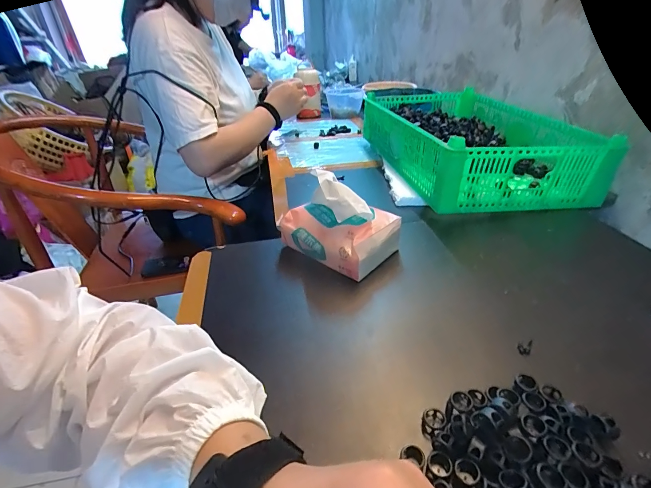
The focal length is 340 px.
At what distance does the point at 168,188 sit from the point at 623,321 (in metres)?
0.963

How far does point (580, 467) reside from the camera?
22.0cm

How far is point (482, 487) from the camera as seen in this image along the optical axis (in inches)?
8.48

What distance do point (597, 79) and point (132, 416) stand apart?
32.48 inches

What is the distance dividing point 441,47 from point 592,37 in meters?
0.590

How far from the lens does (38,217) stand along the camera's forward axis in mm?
937

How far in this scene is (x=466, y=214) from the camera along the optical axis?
1.743 ft

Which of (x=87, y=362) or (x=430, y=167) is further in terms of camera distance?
(x=430, y=167)

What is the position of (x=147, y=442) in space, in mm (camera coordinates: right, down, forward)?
(-106, 118, 204)

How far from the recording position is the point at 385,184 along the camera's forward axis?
687mm

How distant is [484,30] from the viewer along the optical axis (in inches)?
35.20

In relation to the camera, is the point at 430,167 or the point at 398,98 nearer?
the point at 430,167

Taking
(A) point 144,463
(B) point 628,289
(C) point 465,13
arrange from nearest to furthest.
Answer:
(A) point 144,463, (B) point 628,289, (C) point 465,13

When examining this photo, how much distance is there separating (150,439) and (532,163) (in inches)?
27.39

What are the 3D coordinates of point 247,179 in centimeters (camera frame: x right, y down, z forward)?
(-22.1, -18.1, 96.9)

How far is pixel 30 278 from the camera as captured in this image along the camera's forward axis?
279mm

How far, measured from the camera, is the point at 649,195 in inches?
21.51

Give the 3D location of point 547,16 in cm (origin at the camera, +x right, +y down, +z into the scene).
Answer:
(44.6, -45.7, 68.8)

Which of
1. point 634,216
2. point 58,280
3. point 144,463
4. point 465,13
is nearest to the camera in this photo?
point 144,463

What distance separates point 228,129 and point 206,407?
2.188 ft

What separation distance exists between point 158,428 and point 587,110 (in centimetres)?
80.6

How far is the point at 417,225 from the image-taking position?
1.702 feet

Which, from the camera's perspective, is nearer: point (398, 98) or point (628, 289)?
point (628, 289)
